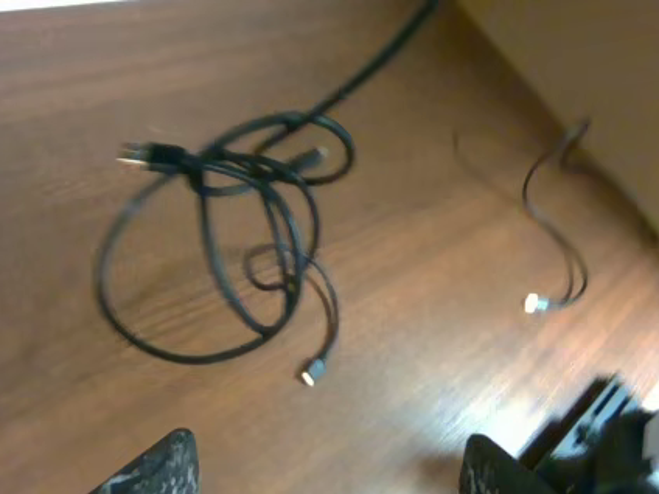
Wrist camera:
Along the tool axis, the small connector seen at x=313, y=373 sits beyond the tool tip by 34.3 centimeters.
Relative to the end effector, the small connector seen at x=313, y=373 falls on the left.
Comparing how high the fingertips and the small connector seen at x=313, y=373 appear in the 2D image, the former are lower.
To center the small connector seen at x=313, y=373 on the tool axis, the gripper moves 2.7 centimeters to the left and 23.5 centimeters down.
